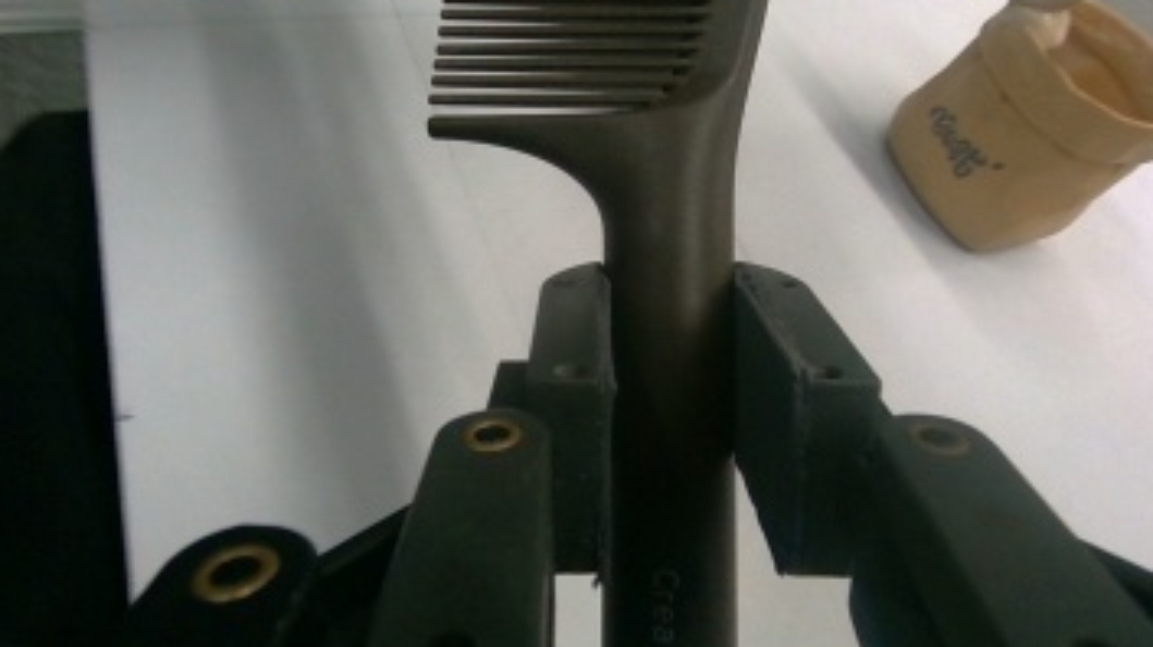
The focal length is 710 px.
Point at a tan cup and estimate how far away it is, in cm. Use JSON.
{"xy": [1040, 109], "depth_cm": 24.7}
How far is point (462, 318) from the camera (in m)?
0.220
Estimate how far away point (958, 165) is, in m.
0.278
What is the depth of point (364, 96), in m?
0.259
